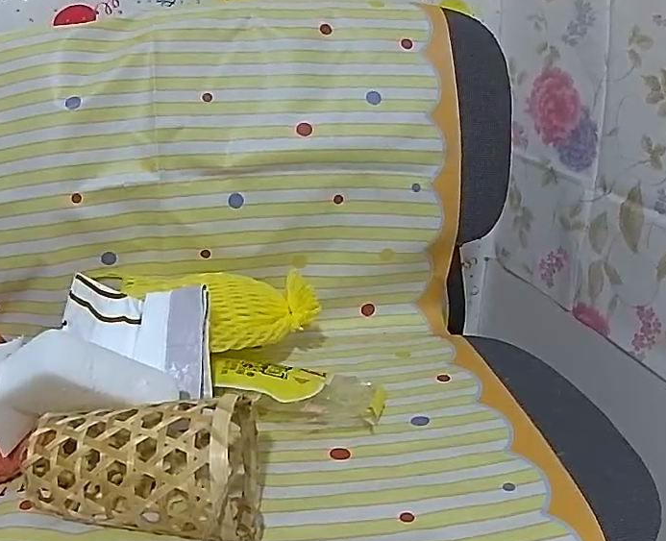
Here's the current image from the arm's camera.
Which one is closer up, point (131, 373) or point (508, 324)? Tell me briefly.
=> Point (131, 373) is closest.
How far is point (586, 506) from me, looking through this camera in centimeters? Tell me briefly.
=> Roughly 35.3 cm.
I need to know: is point (421, 489) nearer the camera than point (608, 292) is? Answer yes or no.
=> yes
Depth estimate for point (23, 73), please. Give it in centimeters. Tell me briefly.
=> The camera is 50.9 cm from point (23, 73).
Looking at this photo, what's the depth of point (391, 117) in centimeters? Tell me briefly.
=> Its depth is about 58.5 cm.
What's the straight distance from point (131, 373) over to point (23, 73) in centimeters? Tell me briefly.
=> I'd say 35.8 cm.
Point (508, 324) from point (391, 117), distance in centimeters? Tell me briefly.
=> Roughly 47.9 cm.
